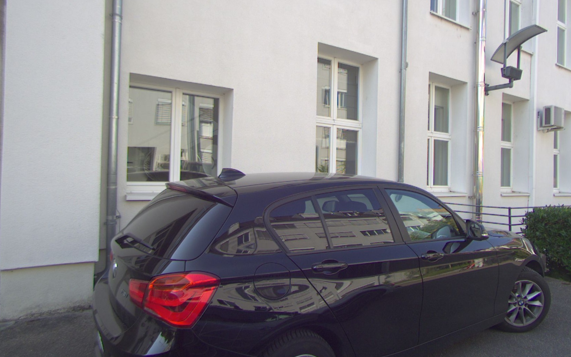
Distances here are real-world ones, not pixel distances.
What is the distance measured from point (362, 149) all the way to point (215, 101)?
114 inches

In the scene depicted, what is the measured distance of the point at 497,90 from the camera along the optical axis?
27.4 feet

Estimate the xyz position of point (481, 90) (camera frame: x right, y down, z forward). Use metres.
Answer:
(4.60, -1.98, 8.06)

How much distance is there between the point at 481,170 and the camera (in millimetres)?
8098

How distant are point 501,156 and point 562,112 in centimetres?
314

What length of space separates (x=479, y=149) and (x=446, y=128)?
3.04ft

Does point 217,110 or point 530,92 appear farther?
point 530,92

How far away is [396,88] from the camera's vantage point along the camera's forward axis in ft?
21.2

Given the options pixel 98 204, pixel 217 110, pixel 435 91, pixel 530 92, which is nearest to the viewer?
pixel 98 204

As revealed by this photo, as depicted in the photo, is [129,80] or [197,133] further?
[197,133]

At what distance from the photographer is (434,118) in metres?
8.36

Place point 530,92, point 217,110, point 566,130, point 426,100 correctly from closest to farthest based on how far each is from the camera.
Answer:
1. point 217,110
2. point 426,100
3. point 530,92
4. point 566,130

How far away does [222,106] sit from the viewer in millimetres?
5024

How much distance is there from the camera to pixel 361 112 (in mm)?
6501

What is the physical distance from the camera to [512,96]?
9.08 m

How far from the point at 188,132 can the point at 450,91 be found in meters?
6.39

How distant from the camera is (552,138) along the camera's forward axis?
10933 mm

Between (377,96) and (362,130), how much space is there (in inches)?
25.8

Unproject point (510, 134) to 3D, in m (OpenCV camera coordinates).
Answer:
(6.19, -1.15, 9.43)

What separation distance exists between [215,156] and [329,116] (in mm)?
2267

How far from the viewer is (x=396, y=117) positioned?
6496mm

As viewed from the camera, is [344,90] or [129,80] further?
[344,90]

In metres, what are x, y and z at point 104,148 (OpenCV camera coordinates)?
(-2.05, -0.32, 3.90)
